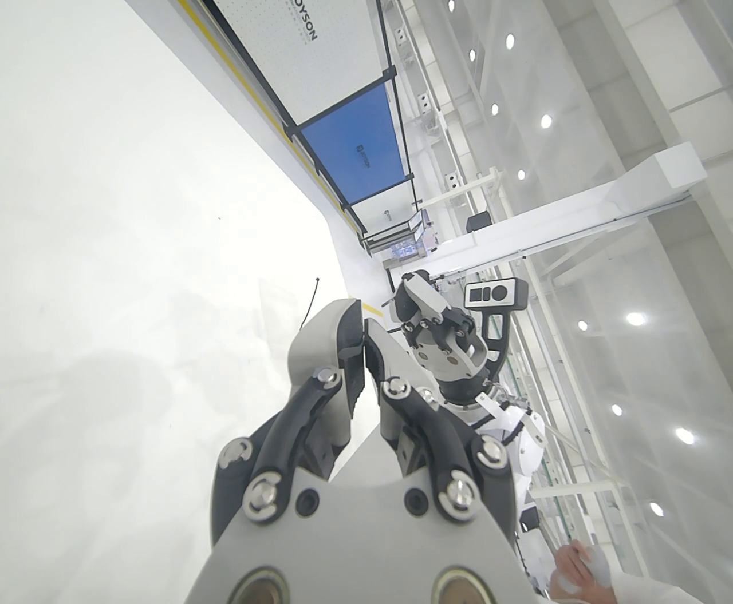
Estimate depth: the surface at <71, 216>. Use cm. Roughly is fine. That's 17 cm.
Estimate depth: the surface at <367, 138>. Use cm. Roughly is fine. That's 240 cm.
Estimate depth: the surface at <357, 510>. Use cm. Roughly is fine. That's 6 cm.
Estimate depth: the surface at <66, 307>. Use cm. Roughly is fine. That's 16 cm.
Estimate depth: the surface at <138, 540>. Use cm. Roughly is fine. That's 15 cm.
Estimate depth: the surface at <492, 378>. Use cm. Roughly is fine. That's 28 cm.
